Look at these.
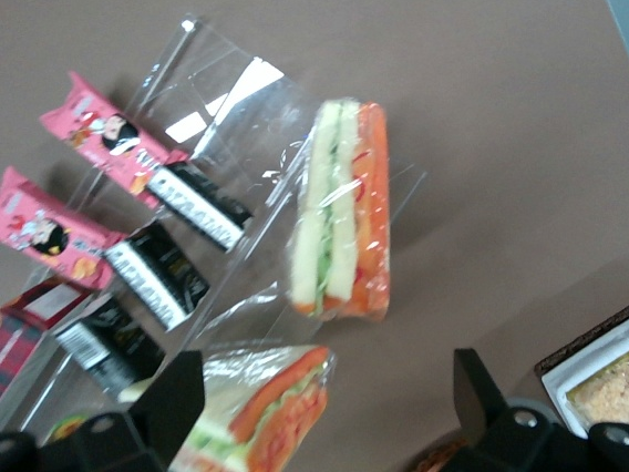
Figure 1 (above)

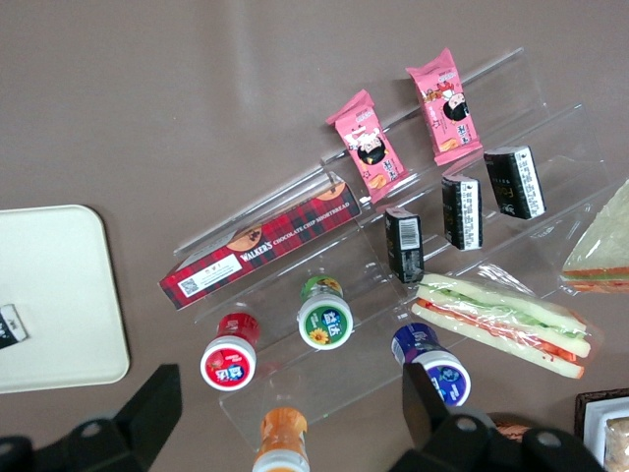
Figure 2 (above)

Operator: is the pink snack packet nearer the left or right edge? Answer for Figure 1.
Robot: Left
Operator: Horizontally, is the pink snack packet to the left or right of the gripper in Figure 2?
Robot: Right
